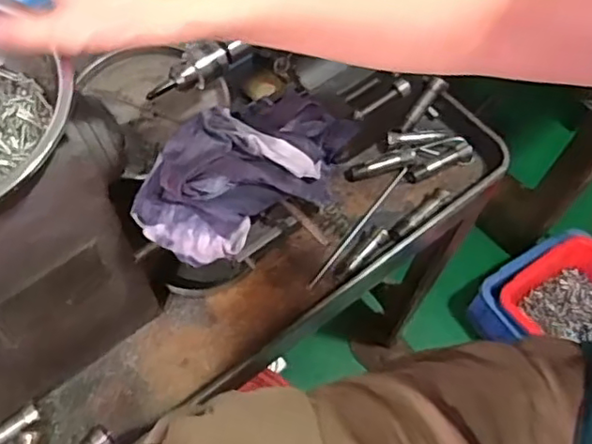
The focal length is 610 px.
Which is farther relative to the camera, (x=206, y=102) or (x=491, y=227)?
(x=491, y=227)

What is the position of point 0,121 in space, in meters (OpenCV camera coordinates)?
(-0.202, -0.068, 0.393)

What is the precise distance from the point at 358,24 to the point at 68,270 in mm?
300

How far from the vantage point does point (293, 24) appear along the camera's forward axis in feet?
1.187

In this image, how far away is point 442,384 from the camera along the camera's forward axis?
44.1 cm

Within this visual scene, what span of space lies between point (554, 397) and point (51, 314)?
0.388 metres

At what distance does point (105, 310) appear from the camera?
57.0 cm

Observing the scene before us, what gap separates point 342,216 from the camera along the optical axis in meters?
0.710

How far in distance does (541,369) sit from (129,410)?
1.242ft

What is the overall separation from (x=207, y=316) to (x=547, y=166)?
819 millimetres

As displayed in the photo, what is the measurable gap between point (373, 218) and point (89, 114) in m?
0.383

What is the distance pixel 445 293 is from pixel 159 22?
1.193 metres

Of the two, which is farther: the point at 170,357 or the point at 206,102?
the point at 170,357

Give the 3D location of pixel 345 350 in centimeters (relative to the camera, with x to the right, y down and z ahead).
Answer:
(9.8, 27.0, 132.4)

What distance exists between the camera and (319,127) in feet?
1.582

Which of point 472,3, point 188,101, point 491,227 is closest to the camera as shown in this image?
point 472,3

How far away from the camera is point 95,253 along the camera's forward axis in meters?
0.493

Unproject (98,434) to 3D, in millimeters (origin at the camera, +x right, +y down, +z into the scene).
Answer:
(-190, 202, 574)

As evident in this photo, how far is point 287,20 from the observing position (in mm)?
357

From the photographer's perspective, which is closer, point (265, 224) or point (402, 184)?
point (265, 224)

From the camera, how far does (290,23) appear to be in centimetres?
36.1

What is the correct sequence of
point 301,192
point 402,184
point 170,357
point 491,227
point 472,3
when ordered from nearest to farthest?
point 472,3, point 301,192, point 170,357, point 402,184, point 491,227

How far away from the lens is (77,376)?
0.617m
